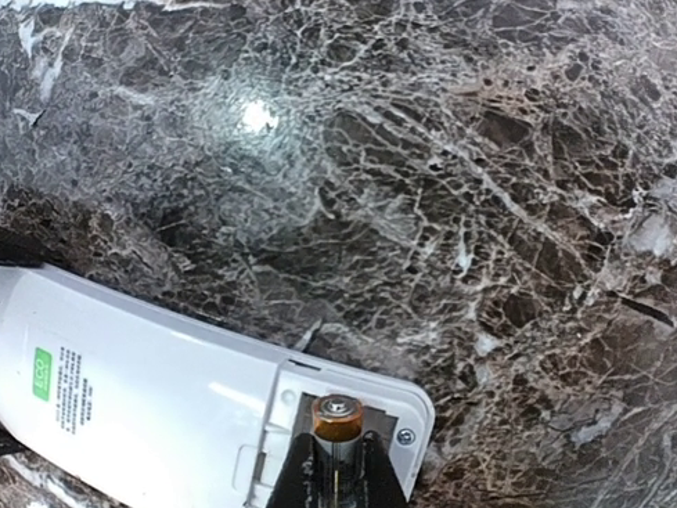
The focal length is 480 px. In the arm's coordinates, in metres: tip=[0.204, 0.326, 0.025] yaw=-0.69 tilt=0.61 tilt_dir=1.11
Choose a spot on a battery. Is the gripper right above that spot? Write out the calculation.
Battery: pixel (337, 420)
Spot straight below the gripper: (336, 452)
Offset right in the image ≈ 0.001 m
Offset up in the image ≈ 0.010 m
Image right, in the arm's axes = (cos(yaw), sin(yaw)) = (cos(-0.69), sin(-0.69)) = (0.771, -0.637)
Image up, in the arm's axes = (-sin(yaw), cos(yaw)) = (0.637, 0.771)
Move = offset right * image right + offset up * image up = 0.001 * (0.771, -0.637) + 0.010 * (0.637, 0.771) = (0.007, 0.007) m
New position = tip + move = (0.204, 0.326) + (0.007, 0.007) = (0.211, 0.333) m
Length of the move = sqrt(0.007^2 + 0.007^2) = 0.010 m
Lined up (within 0.02 m)? 0.010 < 0.02, so yes
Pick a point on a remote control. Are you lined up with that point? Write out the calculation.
Remote control: pixel (155, 410)
Spot straight below the gripper: (336, 452)
Offset right in the image ≈ -0.044 m
Offset up in the image ≈ 0.006 m
Image right, in the arm's axes = (cos(yaw), sin(yaw)) = (cos(-0.69), sin(-0.69)) = (0.771, -0.637)
Image up, in the arm's axes = (-sin(yaw), cos(yaw)) = (0.637, 0.771)
Move = offset right * image right + offset up * image up = -0.044 * (0.771, -0.637) + 0.006 * (0.637, 0.771) = (-0.030, 0.033) m
New position = tip + move = (0.204, 0.326) + (-0.030, 0.033) = (0.174, 0.359) m
Length of the move = sqrt((-0.030)^2 + 0.033^2) = 0.045 m
Lined up (within 0.02 m)? 0.045 >= 0.02, so no
